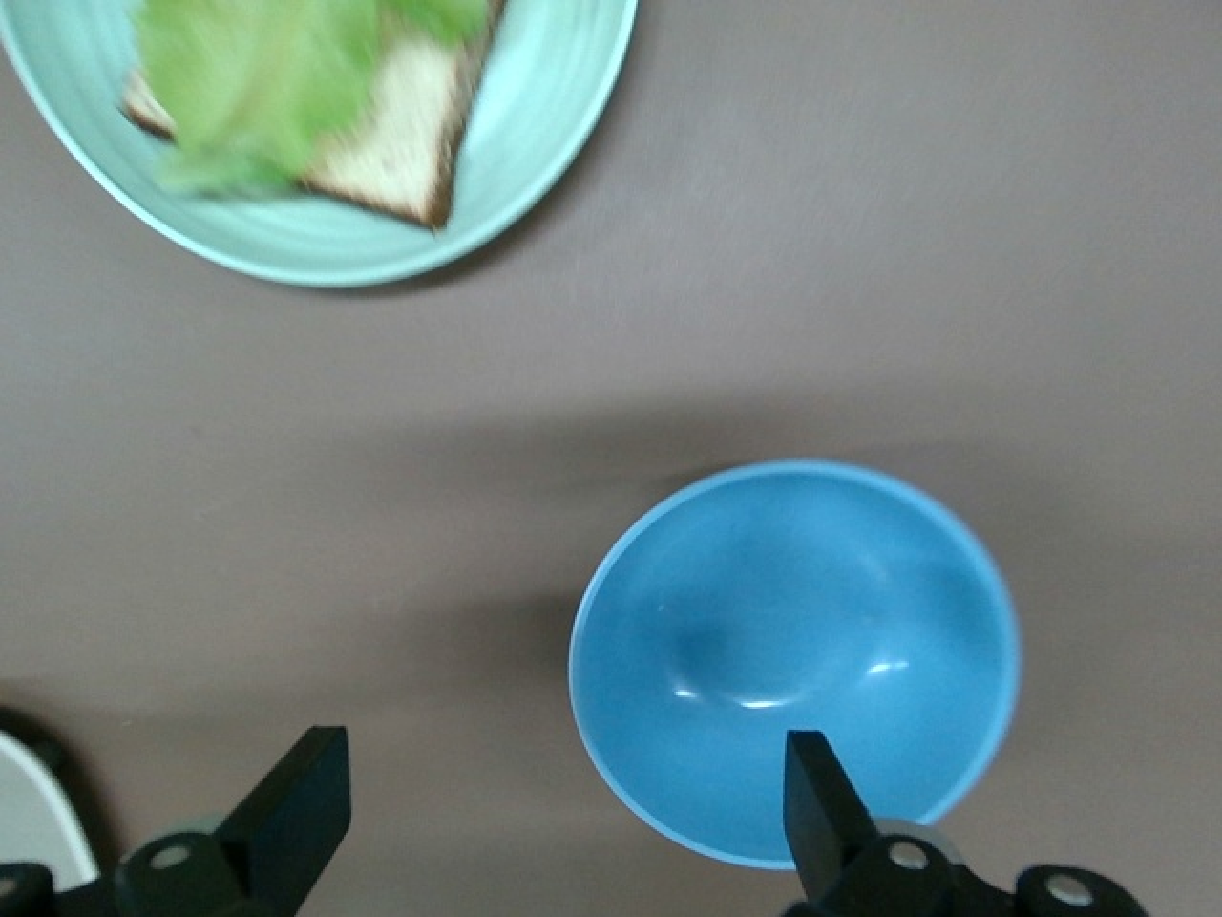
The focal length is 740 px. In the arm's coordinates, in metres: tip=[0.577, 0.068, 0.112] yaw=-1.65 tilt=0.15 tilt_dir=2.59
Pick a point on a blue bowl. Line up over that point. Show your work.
Blue bowl: at (783, 597)
Spot straight below the gripper: (597, 623)
Offset right in the image ≈ 0.063 m
Offset up in the image ≈ -0.007 m, after correcting for the viewing angle (in raw pixels, the point is above the landing spot)
Image right, in the arm's axes = (cos(yaw), sin(yaw)) = (cos(-1.65), sin(-1.65)) = (-0.079, -0.997)
Image up, in the arm's axes = (-sin(yaw), cos(yaw)) = (0.997, -0.079)
Move = offset right × image right + offset up × image up = 0.063 × (-0.079, -0.997) + (-0.007) × (0.997, -0.079) = (-0.012, -0.062) m
Goal = tip + move = (0.577, 0.068) + (-0.012, -0.062) = (0.565, 0.006) m
Length of the move = √((-0.012)² + (-0.062)²) = 0.063 m
Lined up before moving (within 0.02 m)? 0.063 ≥ 0.02, so no
